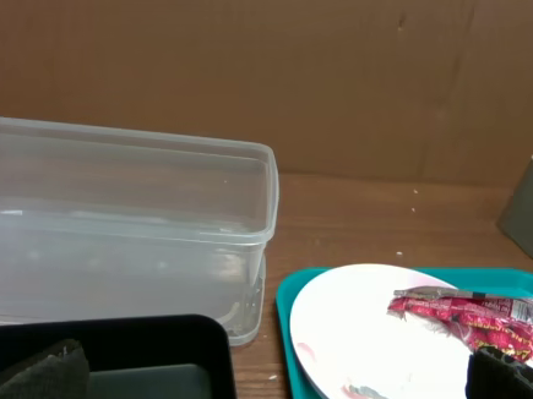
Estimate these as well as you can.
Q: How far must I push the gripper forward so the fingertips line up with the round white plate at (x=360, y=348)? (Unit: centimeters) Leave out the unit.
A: 16.8
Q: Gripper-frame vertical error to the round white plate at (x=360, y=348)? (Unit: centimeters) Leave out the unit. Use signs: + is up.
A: -15.7
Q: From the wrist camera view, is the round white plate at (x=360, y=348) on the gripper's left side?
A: No
